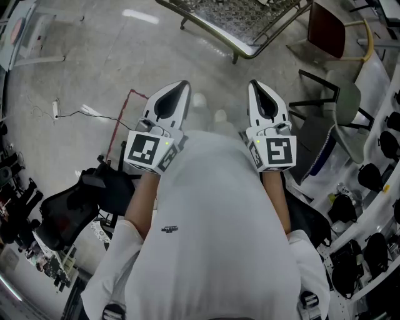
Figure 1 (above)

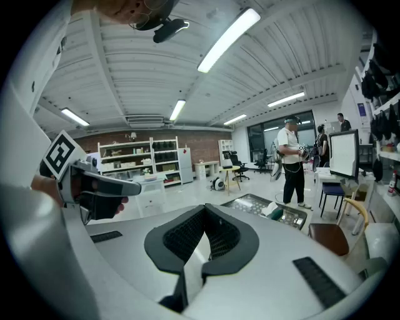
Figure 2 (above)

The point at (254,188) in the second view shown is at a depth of 8.6 ft.
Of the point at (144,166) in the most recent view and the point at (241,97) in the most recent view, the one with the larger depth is the point at (144,166) in the most recent view.
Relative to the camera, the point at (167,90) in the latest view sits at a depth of 6.7 ft.
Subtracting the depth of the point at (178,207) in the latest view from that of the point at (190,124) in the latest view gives 8.9 ft.
